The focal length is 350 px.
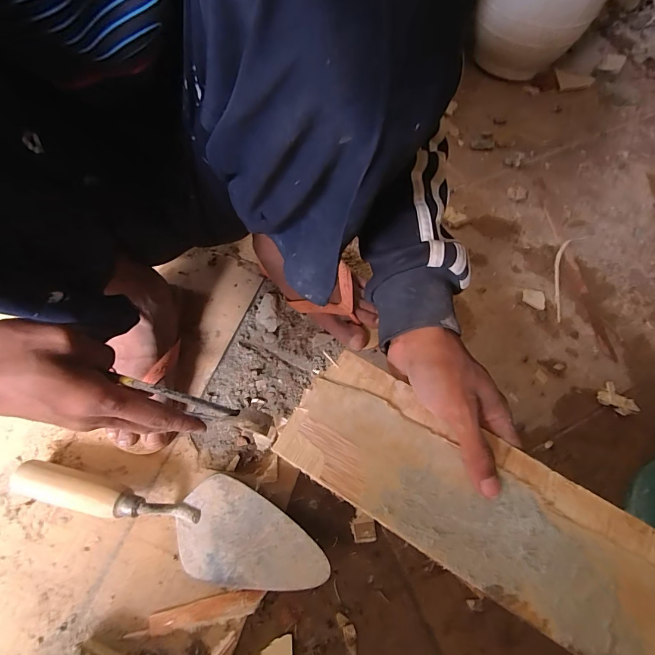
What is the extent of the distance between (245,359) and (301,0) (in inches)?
15.43

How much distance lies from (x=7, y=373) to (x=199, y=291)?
0.309m

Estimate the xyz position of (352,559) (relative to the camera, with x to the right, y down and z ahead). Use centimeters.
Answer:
(2.5, 23.3, 34.3)

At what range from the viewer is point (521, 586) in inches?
7.94

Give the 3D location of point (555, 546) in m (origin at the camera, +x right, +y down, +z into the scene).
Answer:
(0.140, 0.136, 0.211)

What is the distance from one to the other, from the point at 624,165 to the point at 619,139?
3.19 inches

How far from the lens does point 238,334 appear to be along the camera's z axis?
1.560 ft

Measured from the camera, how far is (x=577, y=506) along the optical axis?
22.3 centimetres

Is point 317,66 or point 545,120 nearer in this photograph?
point 317,66

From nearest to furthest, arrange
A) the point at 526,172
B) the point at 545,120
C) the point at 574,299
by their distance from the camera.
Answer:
1. the point at 574,299
2. the point at 526,172
3. the point at 545,120

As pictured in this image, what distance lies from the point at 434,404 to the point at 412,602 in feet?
0.752

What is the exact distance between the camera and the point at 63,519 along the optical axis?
360 mm

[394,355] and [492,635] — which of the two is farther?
[492,635]

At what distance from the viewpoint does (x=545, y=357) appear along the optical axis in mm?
449

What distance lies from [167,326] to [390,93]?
36.9cm

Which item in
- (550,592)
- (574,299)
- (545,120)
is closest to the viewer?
(550,592)

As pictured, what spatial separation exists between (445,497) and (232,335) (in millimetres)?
337

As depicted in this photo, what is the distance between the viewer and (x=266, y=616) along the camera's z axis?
12.54 inches

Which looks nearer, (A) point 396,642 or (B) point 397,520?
(B) point 397,520

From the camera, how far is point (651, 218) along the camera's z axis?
0.567 metres

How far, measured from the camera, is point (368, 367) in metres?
0.255

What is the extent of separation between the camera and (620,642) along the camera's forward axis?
0.194 meters

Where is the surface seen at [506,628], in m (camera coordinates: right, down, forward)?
(0.165, 0.278, 0.313)
